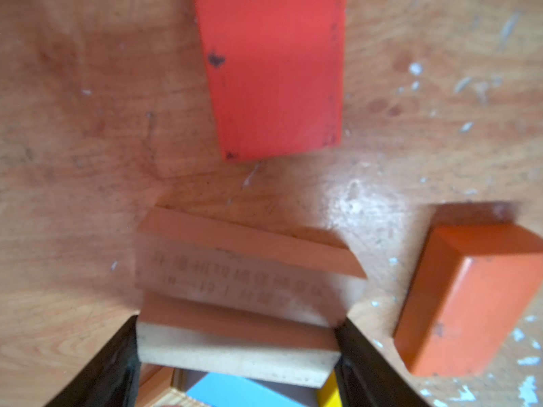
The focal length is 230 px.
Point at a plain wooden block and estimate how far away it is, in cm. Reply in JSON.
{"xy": [191, 335], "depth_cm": 7.5}
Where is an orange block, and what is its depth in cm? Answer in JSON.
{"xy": [485, 267], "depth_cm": 6.9}
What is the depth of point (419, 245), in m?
0.083
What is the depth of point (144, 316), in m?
0.075
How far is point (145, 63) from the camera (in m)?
0.062
